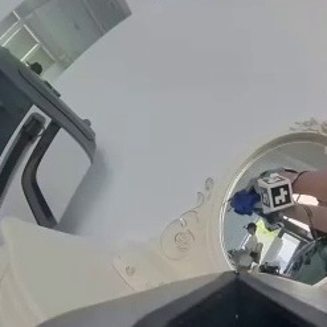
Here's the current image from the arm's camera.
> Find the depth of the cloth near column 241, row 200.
That's 58.6 cm.
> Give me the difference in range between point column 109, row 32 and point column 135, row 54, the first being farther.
59.2 cm.
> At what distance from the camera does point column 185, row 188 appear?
75.8 cm.
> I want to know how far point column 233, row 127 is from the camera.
Close to 78.4 cm.
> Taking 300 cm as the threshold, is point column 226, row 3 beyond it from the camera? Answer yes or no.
No
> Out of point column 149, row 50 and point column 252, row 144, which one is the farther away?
Point column 149, row 50 sits farther back.
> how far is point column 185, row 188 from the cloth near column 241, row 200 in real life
My estimate is 23.4 cm.
